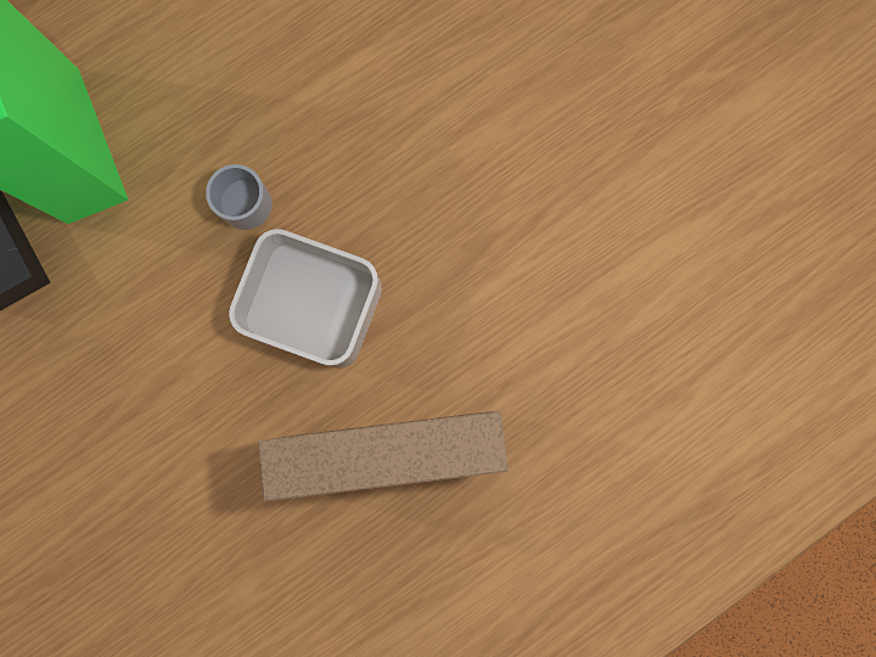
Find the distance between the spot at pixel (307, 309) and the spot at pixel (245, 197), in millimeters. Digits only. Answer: 74
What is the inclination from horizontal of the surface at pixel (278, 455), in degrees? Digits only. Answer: 0
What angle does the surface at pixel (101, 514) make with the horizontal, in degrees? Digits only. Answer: 0
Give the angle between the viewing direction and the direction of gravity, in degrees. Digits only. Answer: 6
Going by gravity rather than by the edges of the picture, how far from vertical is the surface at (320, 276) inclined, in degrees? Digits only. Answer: 90
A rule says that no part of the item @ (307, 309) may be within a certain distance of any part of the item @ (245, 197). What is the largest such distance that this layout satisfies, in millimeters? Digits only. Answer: 15
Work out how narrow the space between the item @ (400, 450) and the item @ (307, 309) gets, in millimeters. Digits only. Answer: 34
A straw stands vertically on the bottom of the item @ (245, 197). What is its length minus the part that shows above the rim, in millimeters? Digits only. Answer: 20
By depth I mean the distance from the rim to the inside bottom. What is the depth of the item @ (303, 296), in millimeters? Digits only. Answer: 27
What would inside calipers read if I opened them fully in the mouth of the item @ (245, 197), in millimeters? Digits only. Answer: 27
